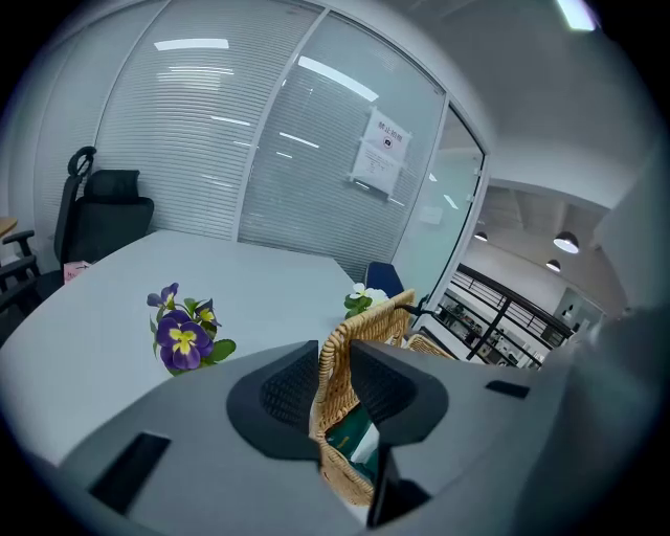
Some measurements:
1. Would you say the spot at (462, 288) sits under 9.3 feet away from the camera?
yes
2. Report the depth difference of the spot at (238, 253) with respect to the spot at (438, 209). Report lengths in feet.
-3.1 feet
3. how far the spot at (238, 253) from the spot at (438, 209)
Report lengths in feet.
6.4 feet
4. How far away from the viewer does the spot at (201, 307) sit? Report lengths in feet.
0.5 feet
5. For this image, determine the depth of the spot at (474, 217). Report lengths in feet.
4.6 feet
